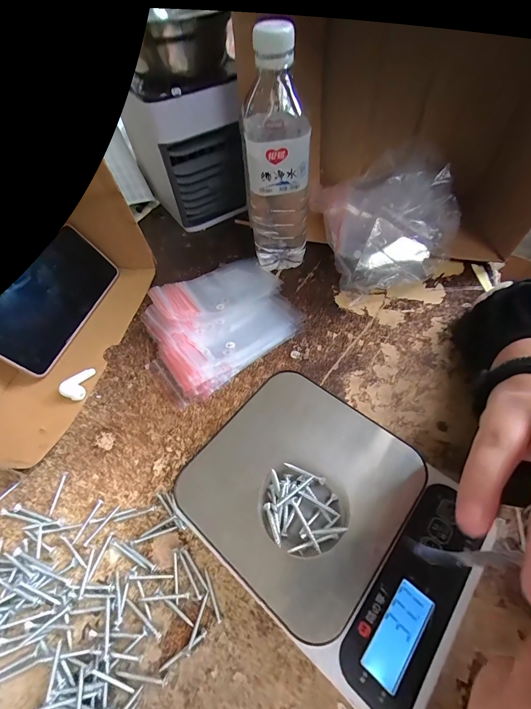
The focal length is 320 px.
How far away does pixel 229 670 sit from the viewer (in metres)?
0.200

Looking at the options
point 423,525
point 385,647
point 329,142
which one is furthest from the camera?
point 329,142

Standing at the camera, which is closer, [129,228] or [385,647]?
[385,647]

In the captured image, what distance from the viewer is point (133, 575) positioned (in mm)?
227

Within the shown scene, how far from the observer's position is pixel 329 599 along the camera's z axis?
0.196 m

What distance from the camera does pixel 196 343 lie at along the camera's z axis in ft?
1.073

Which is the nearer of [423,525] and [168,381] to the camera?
[423,525]

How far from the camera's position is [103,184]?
336 millimetres

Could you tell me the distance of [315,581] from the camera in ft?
0.665

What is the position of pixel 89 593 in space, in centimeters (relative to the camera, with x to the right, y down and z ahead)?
(-12.3, 16.7, 22.4)

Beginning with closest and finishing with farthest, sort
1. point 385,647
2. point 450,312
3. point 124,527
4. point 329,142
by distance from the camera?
point 385,647 < point 124,527 < point 450,312 < point 329,142

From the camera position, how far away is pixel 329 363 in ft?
1.060

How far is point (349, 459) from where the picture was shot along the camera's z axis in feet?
0.802

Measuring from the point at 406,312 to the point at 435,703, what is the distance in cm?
30.4

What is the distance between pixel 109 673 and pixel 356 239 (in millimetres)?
424

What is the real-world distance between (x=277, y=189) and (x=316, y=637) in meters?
0.351

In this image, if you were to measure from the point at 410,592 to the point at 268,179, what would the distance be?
0.348 metres

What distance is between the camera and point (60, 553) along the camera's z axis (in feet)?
0.792

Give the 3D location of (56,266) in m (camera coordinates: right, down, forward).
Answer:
(-0.230, -0.097, 0.353)

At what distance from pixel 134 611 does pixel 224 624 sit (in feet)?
0.208

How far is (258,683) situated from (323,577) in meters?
0.072

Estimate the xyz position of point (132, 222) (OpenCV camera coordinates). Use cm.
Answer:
(-15.0, -15.0, 36.5)

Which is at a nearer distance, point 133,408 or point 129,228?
point 133,408
